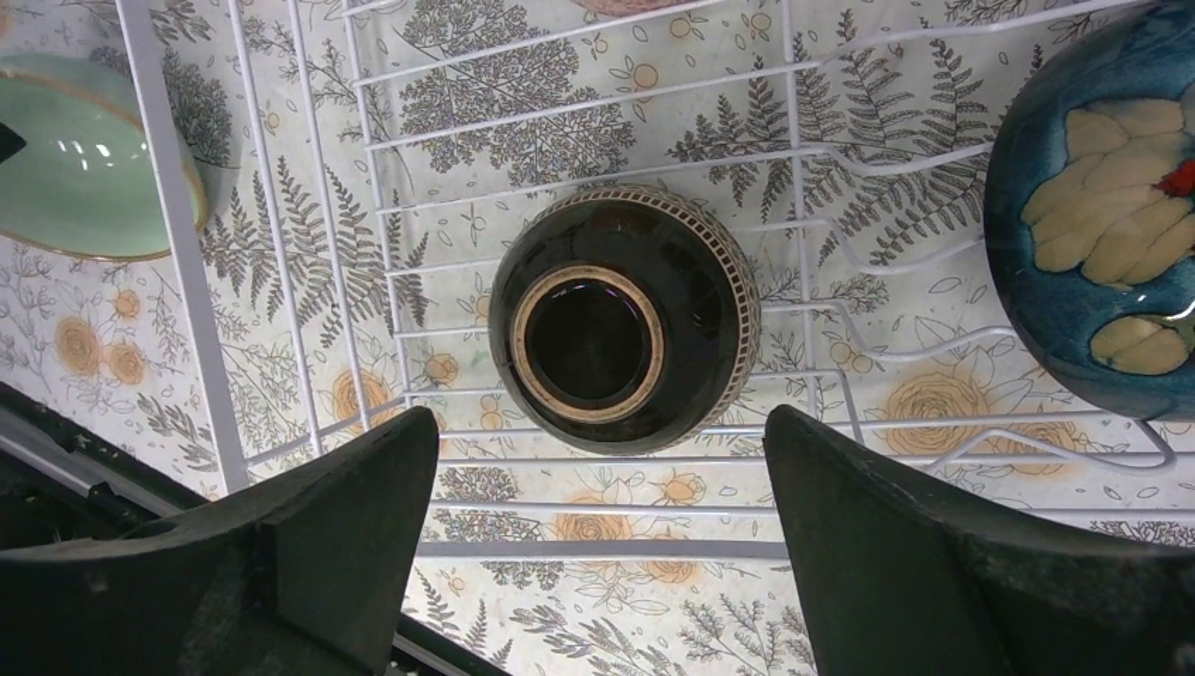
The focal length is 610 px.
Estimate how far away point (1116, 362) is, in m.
0.16
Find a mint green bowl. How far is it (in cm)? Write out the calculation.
Position in the image: (81, 203)
Endpoints: (85, 61), (85, 257)
Size in the image = 257 - 61 = 196 px
Real size ≈ 10.6 cm
Distance from the camera = focal length * real size / size in the image = 610 * 10.6 / 196 = 33.0 cm
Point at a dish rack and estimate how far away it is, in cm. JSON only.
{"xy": [1130, 464], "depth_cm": 24.6}
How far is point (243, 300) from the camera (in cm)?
35.1
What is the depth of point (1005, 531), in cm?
7.3
